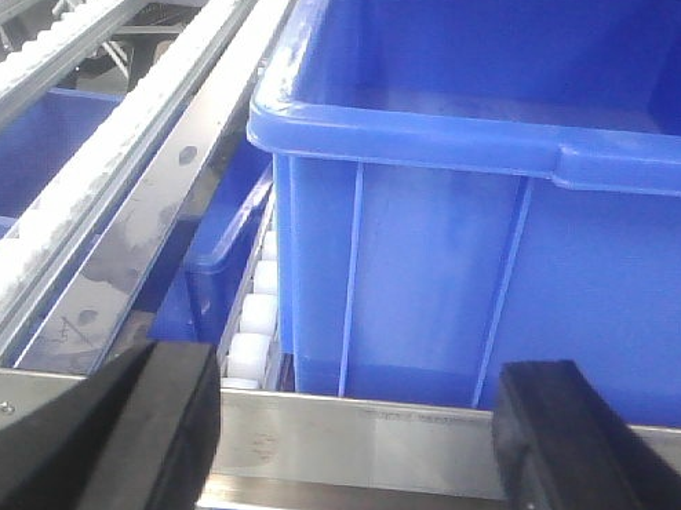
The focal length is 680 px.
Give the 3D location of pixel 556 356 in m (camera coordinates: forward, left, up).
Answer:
(0.334, -0.105, -0.049)

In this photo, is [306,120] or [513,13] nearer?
[306,120]

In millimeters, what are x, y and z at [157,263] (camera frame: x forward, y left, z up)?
(441, 117, -6)

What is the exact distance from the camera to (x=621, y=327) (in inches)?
12.65

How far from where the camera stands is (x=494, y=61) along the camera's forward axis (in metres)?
0.703

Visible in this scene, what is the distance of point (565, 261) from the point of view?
295mm

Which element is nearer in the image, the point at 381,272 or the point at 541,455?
the point at 541,455

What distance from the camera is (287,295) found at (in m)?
0.343

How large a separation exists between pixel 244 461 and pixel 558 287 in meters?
0.182

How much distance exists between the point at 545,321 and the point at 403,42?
0.456 metres

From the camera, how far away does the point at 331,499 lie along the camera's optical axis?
357 mm

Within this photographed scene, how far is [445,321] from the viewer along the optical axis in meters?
0.324

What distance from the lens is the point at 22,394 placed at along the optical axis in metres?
0.338

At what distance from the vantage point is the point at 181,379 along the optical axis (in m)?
0.109

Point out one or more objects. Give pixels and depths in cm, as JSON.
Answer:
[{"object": "rail", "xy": [381, 441], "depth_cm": 34.5}]

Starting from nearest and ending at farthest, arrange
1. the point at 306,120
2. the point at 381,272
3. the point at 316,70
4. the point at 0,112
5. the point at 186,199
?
the point at 306,120 → the point at 381,272 → the point at 316,70 → the point at 186,199 → the point at 0,112

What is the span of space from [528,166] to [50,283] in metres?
0.314

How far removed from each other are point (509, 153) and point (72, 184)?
42.2cm
